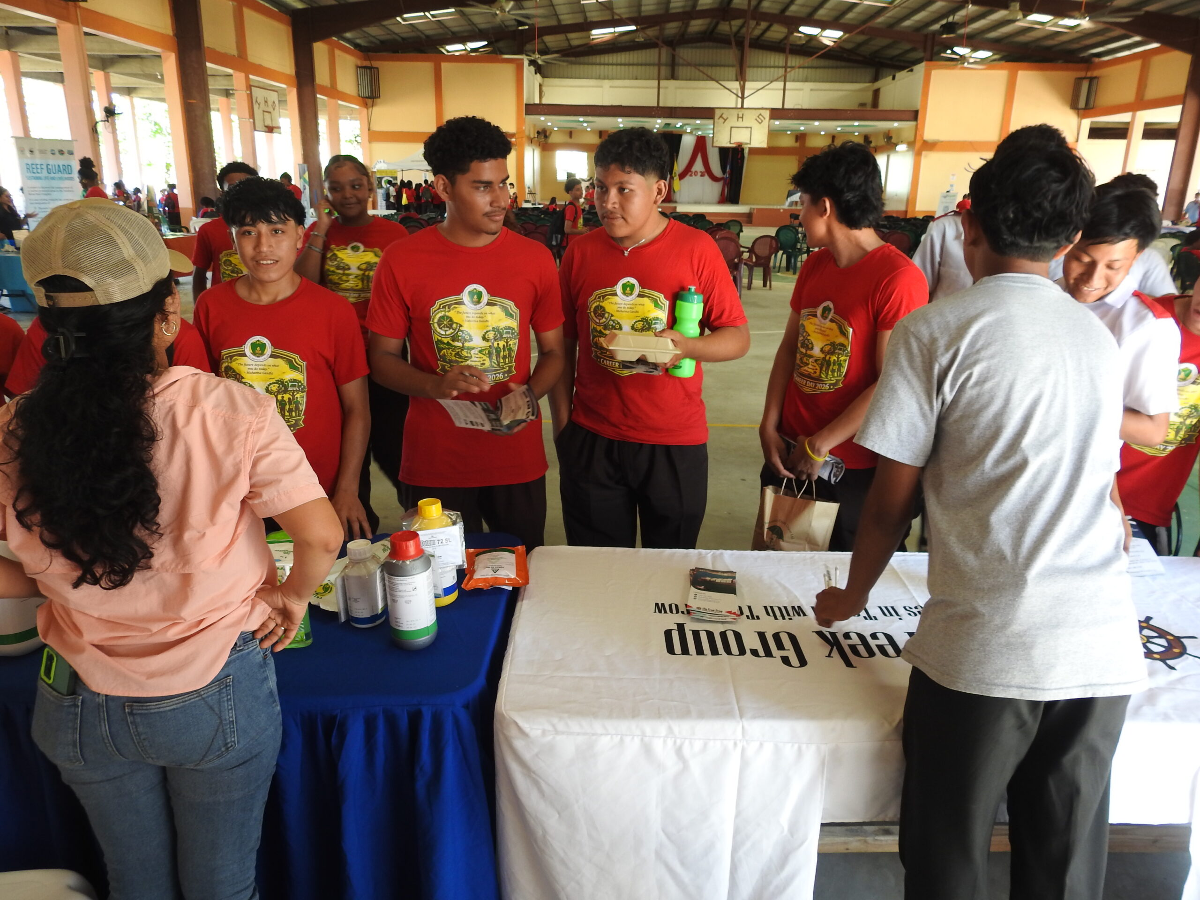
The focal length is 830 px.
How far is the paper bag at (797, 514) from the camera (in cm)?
233.3
